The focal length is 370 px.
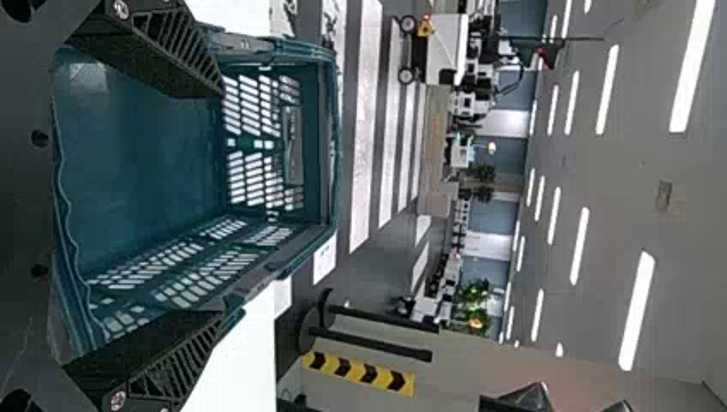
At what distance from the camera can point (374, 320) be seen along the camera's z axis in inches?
111.65

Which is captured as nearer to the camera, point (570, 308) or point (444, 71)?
point (444, 71)

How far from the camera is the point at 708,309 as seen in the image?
260.0cm

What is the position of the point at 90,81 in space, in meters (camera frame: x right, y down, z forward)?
(-0.221, -0.099, 0.298)

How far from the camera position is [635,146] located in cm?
421.1

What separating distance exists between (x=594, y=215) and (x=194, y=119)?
6099 millimetres

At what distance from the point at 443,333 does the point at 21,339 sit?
10.643ft

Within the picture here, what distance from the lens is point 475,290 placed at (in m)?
10.50

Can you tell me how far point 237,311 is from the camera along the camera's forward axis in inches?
10.86

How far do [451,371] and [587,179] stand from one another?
471.8cm

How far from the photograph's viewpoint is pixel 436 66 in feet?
13.33

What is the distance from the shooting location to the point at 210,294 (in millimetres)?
289

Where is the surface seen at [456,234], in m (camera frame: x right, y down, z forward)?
(3.275, 1.057, 13.082)

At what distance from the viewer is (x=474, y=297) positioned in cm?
1041.1

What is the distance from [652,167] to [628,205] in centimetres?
62.4

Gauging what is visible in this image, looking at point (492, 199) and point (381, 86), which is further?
point (492, 199)

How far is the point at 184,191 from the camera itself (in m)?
0.41

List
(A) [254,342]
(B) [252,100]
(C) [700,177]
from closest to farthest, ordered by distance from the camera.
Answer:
(B) [252,100], (A) [254,342], (C) [700,177]

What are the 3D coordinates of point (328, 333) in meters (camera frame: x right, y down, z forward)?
(-0.241, 0.885, 2.536)

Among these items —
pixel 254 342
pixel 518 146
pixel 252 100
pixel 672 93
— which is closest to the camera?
pixel 252 100

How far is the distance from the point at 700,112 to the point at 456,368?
9.326 feet

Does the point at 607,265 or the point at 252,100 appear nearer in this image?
the point at 252,100

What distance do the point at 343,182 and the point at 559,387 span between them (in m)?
2.07
